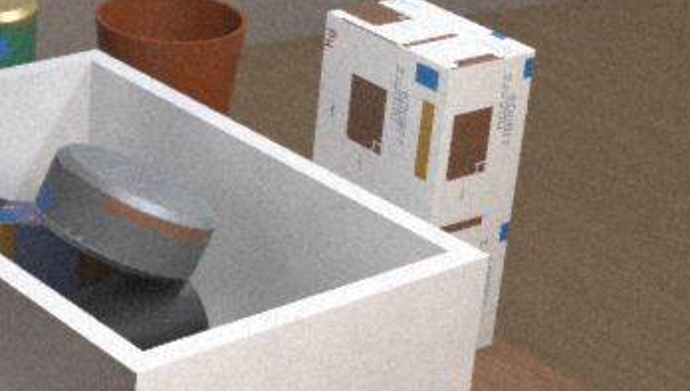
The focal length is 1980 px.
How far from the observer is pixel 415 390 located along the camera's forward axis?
0.904 metres

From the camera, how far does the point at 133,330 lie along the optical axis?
941mm

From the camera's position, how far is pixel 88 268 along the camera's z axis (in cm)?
100.3

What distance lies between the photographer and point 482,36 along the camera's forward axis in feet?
3.353

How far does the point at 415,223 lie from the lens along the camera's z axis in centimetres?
92.8

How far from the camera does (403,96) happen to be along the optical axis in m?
1.005

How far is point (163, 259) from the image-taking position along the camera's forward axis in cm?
92.3

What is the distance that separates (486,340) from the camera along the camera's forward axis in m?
1.077
